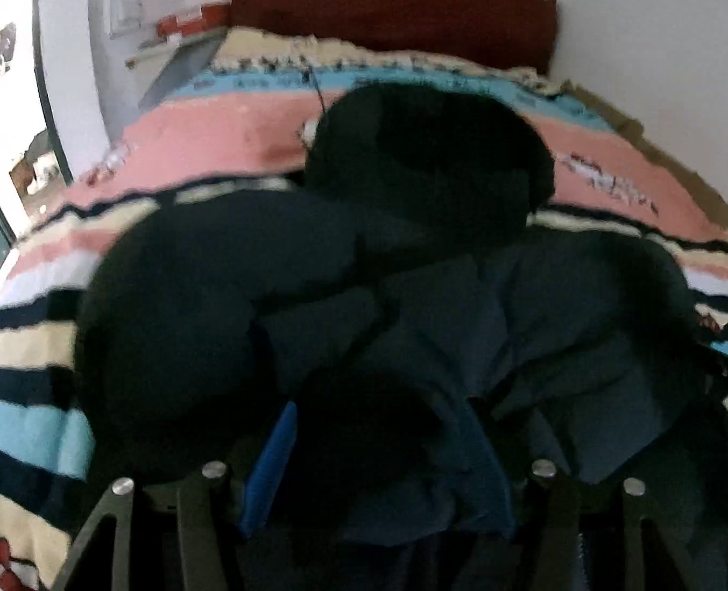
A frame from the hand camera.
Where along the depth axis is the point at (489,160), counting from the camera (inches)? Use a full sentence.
The estimated depth of the point at (489,160) from the camera is 14.8 inches.
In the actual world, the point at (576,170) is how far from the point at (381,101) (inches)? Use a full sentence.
Between the point at (576,170) and the point at (381,101), the distance is 18.1 inches.
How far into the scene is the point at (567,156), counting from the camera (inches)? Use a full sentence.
In camera coordinates, the point at (567,156) has a depth of 23.7 inches.
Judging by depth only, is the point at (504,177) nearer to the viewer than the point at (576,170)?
Yes.
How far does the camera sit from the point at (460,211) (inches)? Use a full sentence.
The distance between the camera and the point at (460,211) comes out to 11.5 inches.
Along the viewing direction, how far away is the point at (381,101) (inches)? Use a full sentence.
The camera is separated from the point at (381,101) by 14.1 inches.
